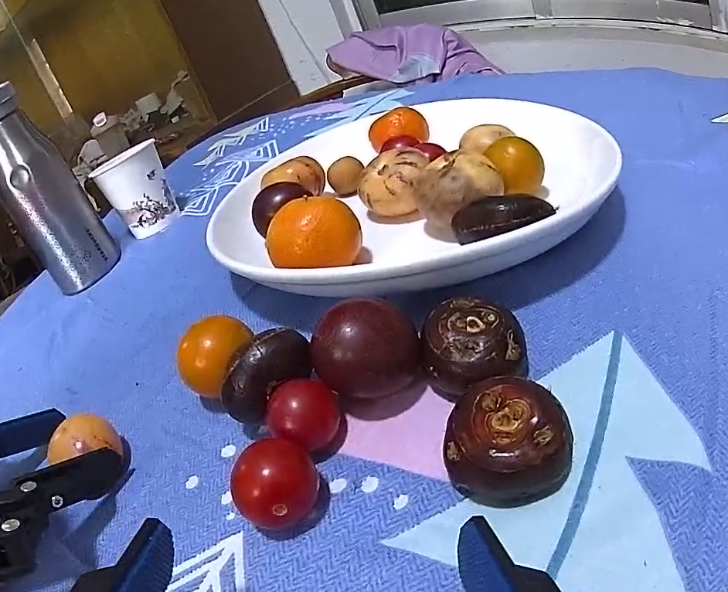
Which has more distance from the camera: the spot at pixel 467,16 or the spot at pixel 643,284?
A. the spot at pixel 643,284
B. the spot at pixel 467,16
B.

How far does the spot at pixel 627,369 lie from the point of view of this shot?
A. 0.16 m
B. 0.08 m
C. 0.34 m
A.

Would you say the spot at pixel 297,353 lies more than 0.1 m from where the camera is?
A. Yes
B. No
A.

